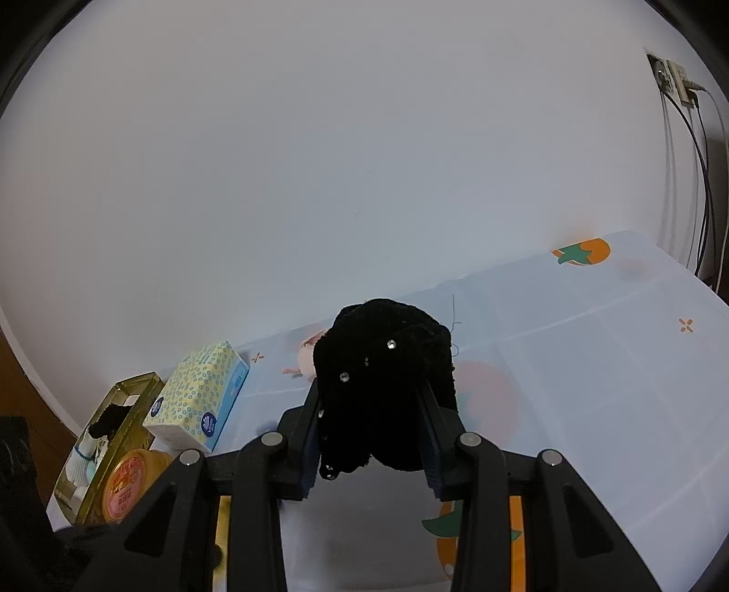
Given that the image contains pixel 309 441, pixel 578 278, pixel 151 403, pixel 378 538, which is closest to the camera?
pixel 309 441

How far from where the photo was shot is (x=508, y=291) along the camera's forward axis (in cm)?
27.5

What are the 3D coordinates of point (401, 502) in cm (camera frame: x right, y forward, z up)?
(2.3, 14.4, -11.6)

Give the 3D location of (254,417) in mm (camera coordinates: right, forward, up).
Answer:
(-113, 258, -107)

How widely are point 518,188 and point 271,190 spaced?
0.281 m

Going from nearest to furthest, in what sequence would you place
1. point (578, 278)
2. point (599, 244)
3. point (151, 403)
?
point (578, 278) → point (599, 244) → point (151, 403)

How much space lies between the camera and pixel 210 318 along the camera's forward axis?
381mm

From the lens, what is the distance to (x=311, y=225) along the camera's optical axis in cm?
30.4

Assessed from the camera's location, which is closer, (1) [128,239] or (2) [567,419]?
(2) [567,419]

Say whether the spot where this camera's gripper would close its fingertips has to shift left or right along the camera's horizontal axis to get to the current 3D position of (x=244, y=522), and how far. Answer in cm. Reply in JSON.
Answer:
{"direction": "left", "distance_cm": 2.6}

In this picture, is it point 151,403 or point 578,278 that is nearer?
point 578,278

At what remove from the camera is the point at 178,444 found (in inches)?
9.26

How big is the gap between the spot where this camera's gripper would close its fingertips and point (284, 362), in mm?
217

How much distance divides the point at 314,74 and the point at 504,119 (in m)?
0.206

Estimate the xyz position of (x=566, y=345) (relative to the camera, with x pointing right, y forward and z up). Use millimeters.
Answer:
(166, 186, -27)

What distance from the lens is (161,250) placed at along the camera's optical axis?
0.318 meters

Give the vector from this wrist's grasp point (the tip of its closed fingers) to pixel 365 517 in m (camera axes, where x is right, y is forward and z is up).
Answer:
(-0.001, 0.012, -0.091)

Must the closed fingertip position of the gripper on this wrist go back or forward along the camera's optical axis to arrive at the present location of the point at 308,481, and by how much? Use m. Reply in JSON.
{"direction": "back", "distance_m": 0.058}

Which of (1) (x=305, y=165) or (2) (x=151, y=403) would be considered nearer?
(1) (x=305, y=165)

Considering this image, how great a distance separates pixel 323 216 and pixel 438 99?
182 mm

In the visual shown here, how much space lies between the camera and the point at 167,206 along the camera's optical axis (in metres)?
0.283

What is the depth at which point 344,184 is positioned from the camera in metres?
0.277

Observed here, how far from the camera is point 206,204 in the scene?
0.285 m

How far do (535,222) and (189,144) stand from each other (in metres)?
0.429

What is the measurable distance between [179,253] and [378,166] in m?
0.285

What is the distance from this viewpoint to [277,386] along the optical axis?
0.290 m

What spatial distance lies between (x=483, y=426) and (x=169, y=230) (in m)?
0.415
